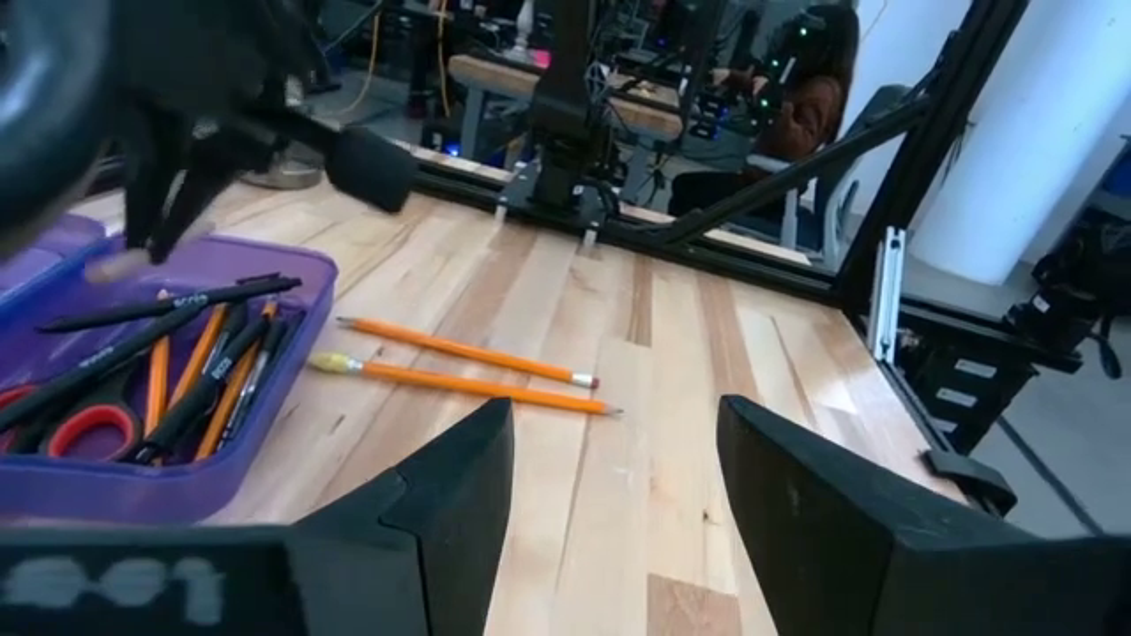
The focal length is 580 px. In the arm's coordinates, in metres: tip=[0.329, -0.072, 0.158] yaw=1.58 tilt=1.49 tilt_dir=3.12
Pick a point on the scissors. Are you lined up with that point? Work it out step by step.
Scissors: at (80, 430)
Where the gripper would land if lowered straight down: below the image
Gap right in the image ≈ -0.208 m
Gap up in the image ≈ 0.129 m
Image right, in the arm's axes = (cos(yaw), sin(yaw)) = (cos(1.58), sin(1.58)) = (-0.009, 1.000)
Image up, in the arm's axes = (-sin(yaw), cos(yaw)) = (-1.000, -0.009)
Move = gap right × image right + gap up × image up = -0.208 × (-0.009, 1.000) + 0.129 × (-1.000, -0.009) = (-0.127, -0.209) m
Goal = tip + move = (0.329, -0.072) + (-0.127, -0.209) = (0.202, -0.281) m
Length of the move = √((-0.127)² + (-0.209)²) = 0.245 m
Lined up (within 0.02 m)? 0.245 ≥ 0.02, so no
